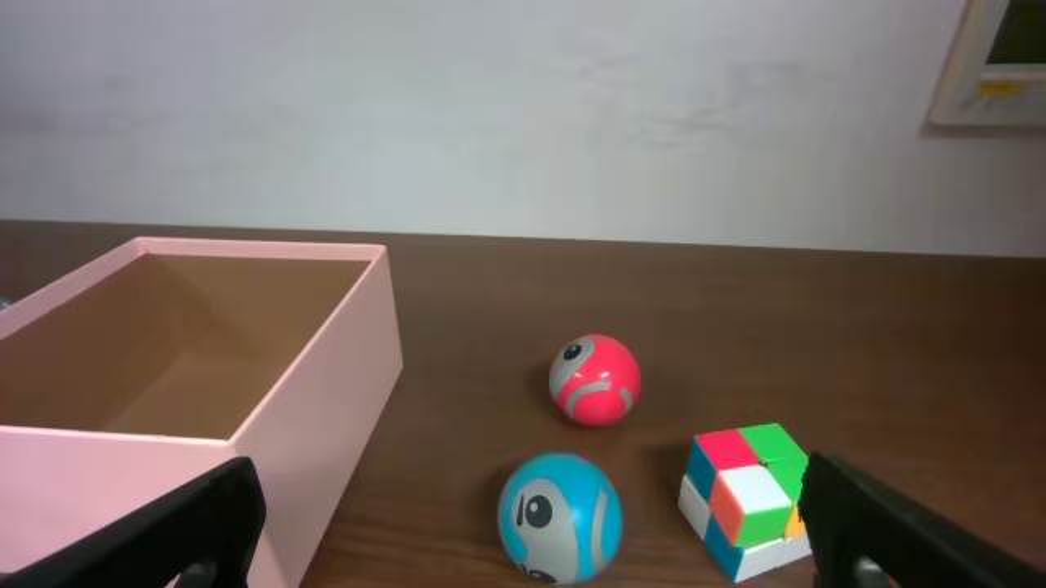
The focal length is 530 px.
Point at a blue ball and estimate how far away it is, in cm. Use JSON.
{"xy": [561, 505], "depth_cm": 23.4}
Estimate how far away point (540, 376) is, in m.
0.40
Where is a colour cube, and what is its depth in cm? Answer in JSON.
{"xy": [742, 479], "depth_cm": 25.2}
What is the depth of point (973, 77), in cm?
49.4
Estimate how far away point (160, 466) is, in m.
0.21
